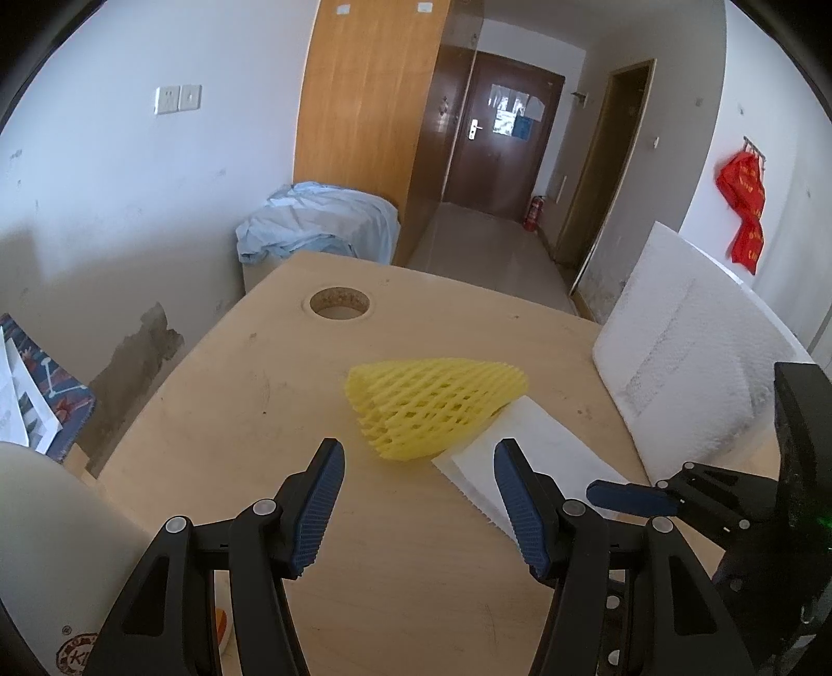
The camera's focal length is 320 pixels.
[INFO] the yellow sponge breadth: 5.4 centimetres
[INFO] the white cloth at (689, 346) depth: 17.3 centimetres
